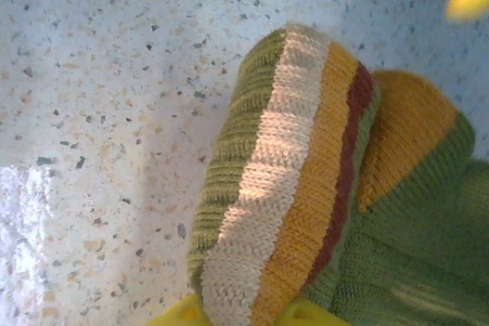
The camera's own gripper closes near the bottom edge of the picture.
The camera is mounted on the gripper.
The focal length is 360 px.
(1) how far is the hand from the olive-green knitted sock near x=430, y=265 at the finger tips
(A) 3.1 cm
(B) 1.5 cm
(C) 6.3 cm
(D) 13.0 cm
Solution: (C)
